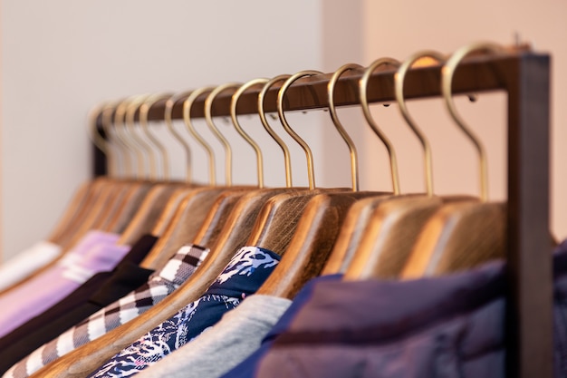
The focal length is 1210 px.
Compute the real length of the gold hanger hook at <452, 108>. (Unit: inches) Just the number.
3.5
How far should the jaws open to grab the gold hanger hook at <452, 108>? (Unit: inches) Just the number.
1.8
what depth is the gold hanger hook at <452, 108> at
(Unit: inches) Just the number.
28.1
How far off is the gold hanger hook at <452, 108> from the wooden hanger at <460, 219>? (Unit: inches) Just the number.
2.6
